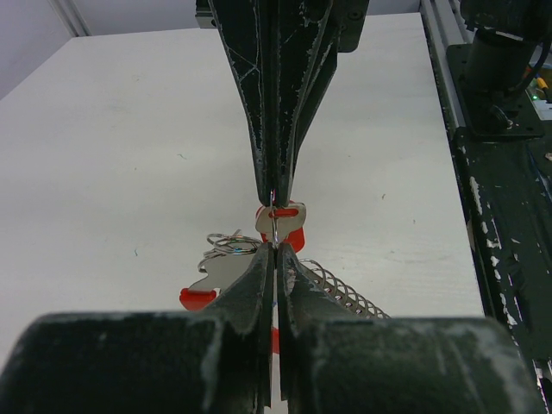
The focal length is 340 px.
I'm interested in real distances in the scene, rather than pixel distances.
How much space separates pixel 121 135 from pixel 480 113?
44.9 cm

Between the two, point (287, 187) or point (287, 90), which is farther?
point (287, 187)

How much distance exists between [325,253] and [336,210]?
50mm

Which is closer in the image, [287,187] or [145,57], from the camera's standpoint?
[287,187]

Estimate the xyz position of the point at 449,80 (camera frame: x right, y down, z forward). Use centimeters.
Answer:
(21.6, -16.1, 42.8)

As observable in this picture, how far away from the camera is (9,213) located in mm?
388

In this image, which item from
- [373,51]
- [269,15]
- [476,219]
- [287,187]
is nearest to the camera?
[269,15]

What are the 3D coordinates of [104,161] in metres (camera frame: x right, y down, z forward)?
(-0.225, -0.057, 0.426)

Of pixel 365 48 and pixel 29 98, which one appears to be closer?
pixel 365 48

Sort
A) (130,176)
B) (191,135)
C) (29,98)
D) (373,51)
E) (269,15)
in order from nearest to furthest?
(269,15) → (130,176) → (191,135) → (373,51) → (29,98)

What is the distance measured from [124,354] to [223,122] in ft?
1.43

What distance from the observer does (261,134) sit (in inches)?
5.02

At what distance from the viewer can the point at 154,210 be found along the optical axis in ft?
1.18

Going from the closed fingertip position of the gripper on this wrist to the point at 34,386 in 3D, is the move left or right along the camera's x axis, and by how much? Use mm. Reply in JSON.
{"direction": "left", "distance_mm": 19}

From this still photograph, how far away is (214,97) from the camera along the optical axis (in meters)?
0.49

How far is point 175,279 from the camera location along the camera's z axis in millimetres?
302

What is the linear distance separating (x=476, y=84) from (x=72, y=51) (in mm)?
724

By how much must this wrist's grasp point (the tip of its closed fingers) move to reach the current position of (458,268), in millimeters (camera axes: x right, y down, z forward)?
(148, 32, 125)

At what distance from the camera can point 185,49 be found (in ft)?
1.97

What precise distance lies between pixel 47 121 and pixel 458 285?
0.58 metres

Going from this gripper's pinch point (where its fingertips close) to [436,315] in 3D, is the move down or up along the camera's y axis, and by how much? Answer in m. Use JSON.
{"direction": "down", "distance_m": 0.063}

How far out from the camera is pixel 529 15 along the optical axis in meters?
0.30

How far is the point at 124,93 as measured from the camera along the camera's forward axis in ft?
1.73

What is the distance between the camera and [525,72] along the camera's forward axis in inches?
16.15

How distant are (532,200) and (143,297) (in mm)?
360

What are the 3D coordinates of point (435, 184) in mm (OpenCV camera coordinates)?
(153, -22, 332)

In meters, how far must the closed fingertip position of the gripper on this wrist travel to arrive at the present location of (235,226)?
0.19
